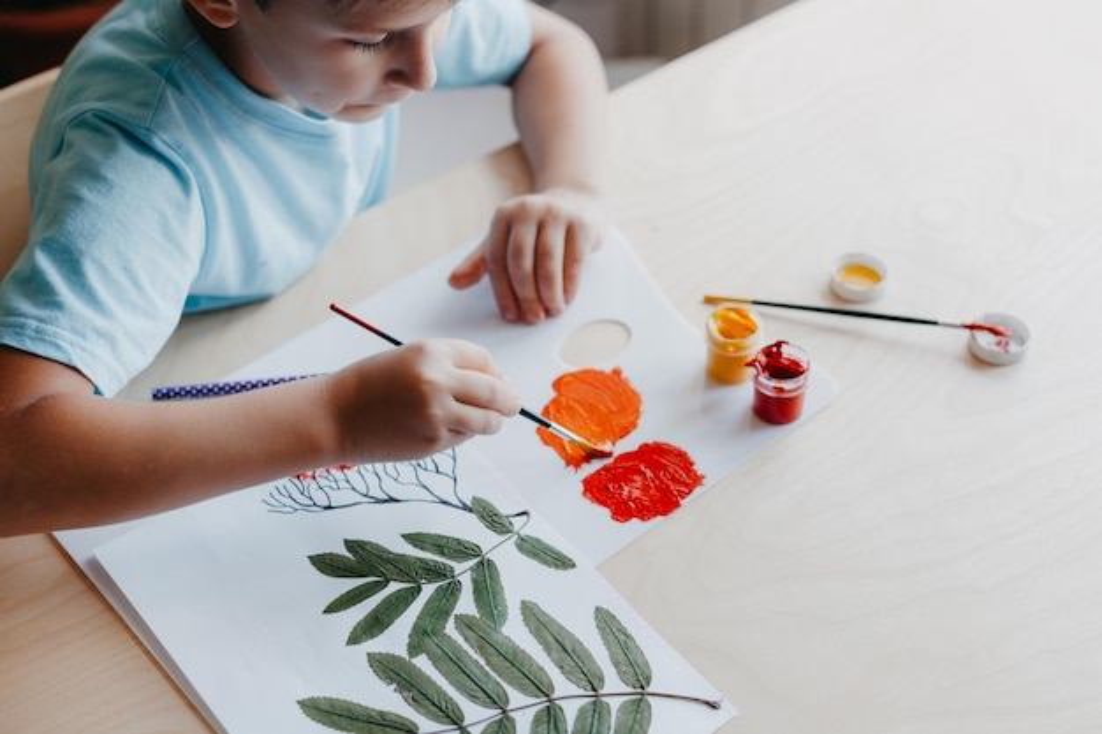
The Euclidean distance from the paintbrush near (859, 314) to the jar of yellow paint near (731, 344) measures 3.2 inches.
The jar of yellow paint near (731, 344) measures 1.1 inches across.
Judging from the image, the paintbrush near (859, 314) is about 6.3 inches long.
